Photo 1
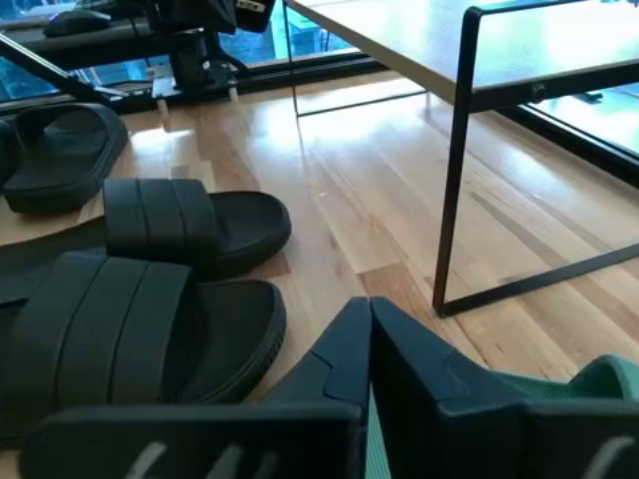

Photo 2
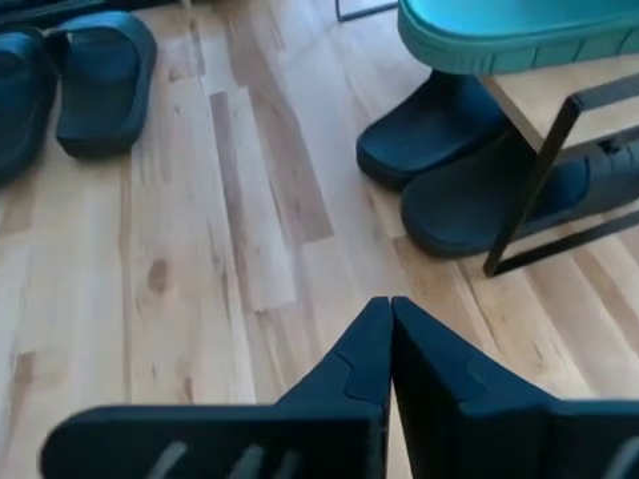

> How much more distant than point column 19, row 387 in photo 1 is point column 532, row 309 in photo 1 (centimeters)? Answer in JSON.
{"result_cm": 8.1}
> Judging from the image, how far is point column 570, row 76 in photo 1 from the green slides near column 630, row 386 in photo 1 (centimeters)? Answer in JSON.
{"result_cm": 14.1}
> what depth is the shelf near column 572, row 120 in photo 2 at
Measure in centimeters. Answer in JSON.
{"result_cm": 18.6}
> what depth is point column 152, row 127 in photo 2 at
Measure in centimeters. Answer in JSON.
{"result_cm": 48.5}
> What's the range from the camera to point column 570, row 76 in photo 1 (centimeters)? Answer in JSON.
{"result_cm": 20.2}
